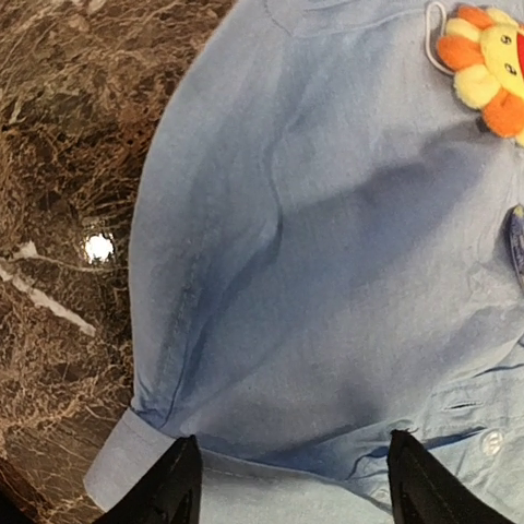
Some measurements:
**Question:** Identify whether the garment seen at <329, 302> is left or right of the gripper in the image.
**Answer:** right

**Question:** If the end effector travels 20 cm straight along where it's pointed, does it stop short of the pocket seen at <307, 19>?
**Answer:** no

**Question:** tell me up or down in the wrist image to point at the garment
**Answer:** up

**Question:** left/right distance from the fingertips to the pocket seen at <307, 19>
**Answer:** right by 0.8 cm

**Question:** how far do the fingers have to go forward to get to the garment
**Answer:** 2.9 cm

**Question:** Figure out if the end effector must move up or down in its own image frame to point at the pocket seen at <307, 19>.
**Answer:** up

